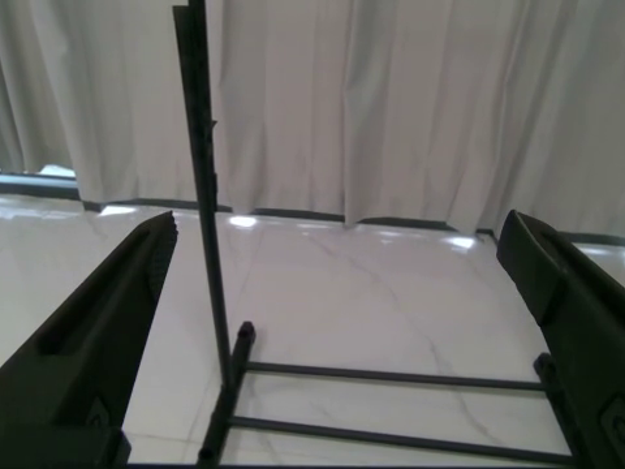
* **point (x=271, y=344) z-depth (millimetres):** 1047
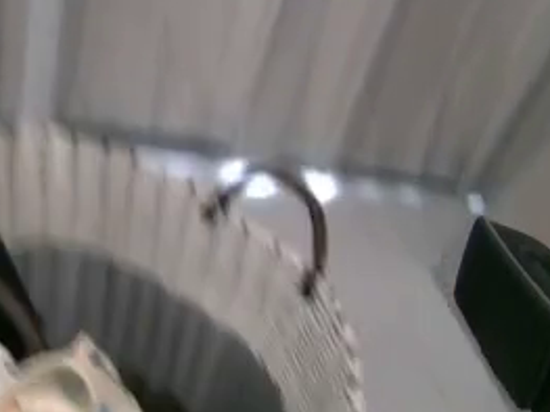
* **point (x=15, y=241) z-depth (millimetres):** 746
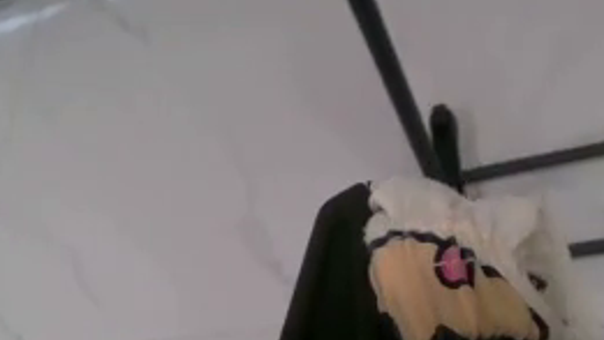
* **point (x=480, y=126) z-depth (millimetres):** 1146
